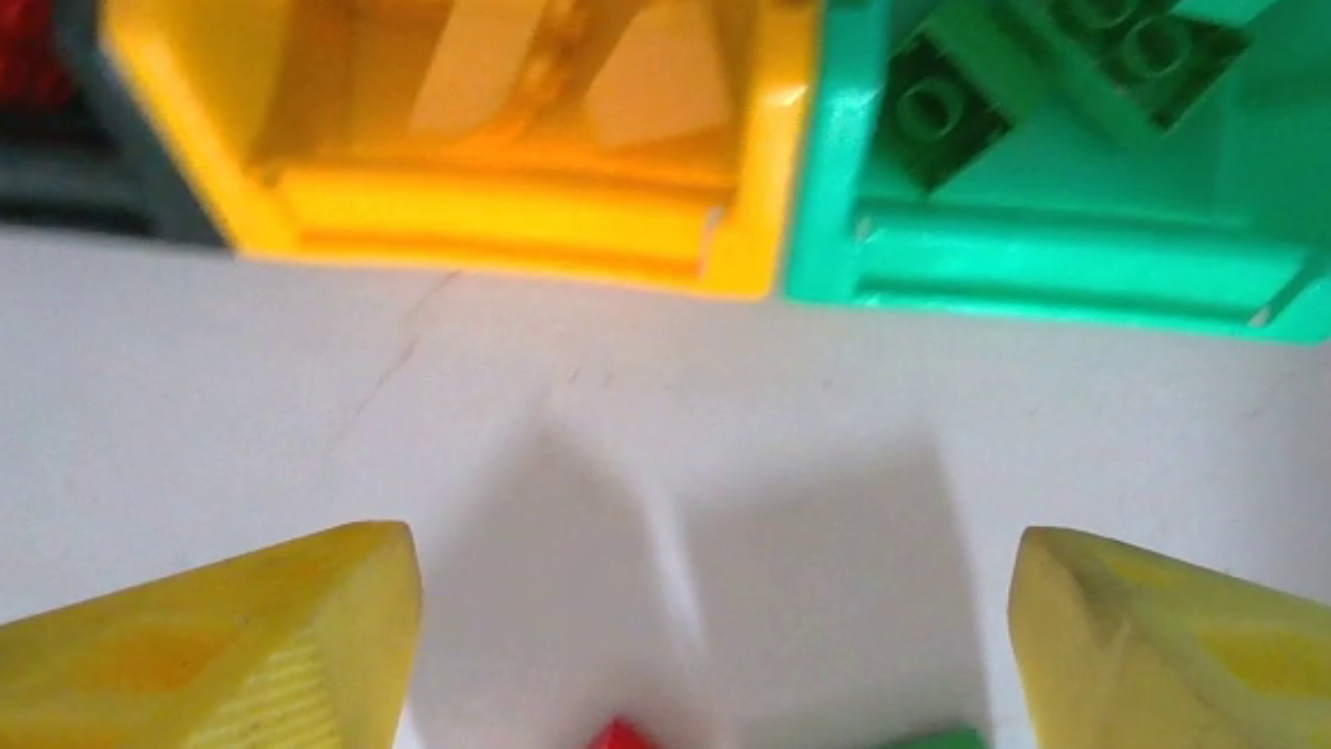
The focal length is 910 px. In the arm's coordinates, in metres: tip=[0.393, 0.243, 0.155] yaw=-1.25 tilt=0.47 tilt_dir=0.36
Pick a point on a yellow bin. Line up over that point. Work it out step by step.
Yellow bin: pixel (502, 216)
Spot straight below the gripper: (725, 376)
Gap right in the image ≈ -0.047 m
Gap up in the image ≈ 0.039 m
Image right, in the arm's axes = (cos(yaw), sin(yaw)) = (cos(-1.25), sin(-1.25)) = (0.315, -0.949)
Image up, in the arm's axes = (-sin(yaw), cos(yaw)) = (0.949, 0.315)
Move = gap right × image right + gap up × image up = -0.047 × (0.315, -0.949) + 0.039 × (0.949, 0.315) = (0.022, 0.057) m
Target = tip + move = (0.393, 0.243) + (0.022, 0.057) = (0.415, 0.300) m
Distance to move = √(0.022² + 0.057²) = 0.061 m
Lined up to begin with (within 0.02 m)? 0.061 ≥ 0.02, so no
